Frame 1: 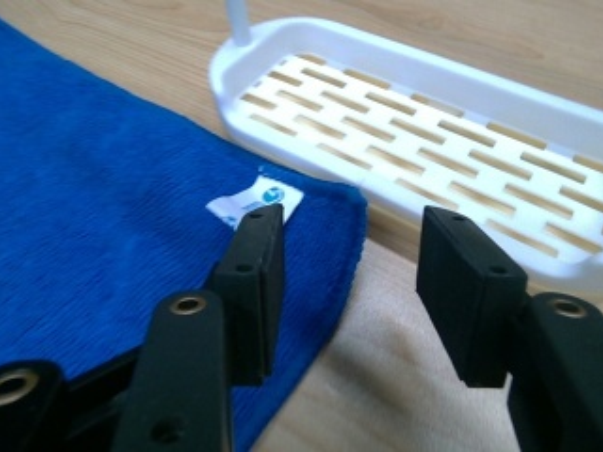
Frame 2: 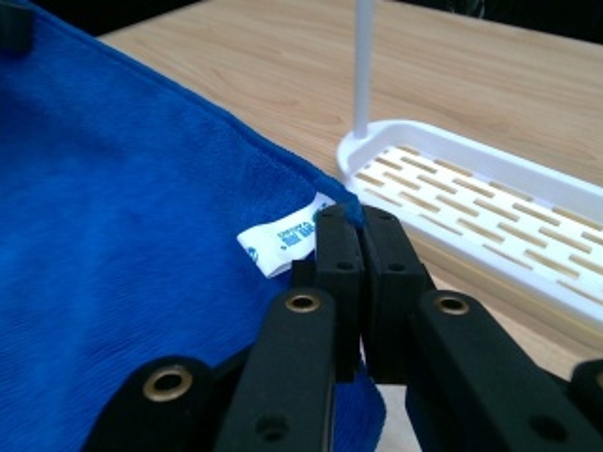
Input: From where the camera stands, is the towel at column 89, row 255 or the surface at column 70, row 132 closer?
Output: the towel at column 89, row 255
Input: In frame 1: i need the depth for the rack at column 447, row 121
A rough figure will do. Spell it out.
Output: fifteen centimetres
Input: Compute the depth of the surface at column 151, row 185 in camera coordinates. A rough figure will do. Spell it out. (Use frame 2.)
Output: twenty-three centimetres
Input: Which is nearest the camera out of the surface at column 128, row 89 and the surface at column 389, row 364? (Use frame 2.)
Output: the surface at column 389, row 364
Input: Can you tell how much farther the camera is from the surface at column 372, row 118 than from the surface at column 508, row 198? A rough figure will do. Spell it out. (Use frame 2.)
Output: eight centimetres
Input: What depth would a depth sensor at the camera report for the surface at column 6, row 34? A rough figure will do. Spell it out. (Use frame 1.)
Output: twenty-two centimetres
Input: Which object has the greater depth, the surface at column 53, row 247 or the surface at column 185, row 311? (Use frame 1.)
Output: the surface at column 53, row 247
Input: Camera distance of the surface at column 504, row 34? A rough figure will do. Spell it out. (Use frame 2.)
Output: thirty-seven centimetres
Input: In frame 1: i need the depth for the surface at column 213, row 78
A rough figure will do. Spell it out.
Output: fifteen centimetres
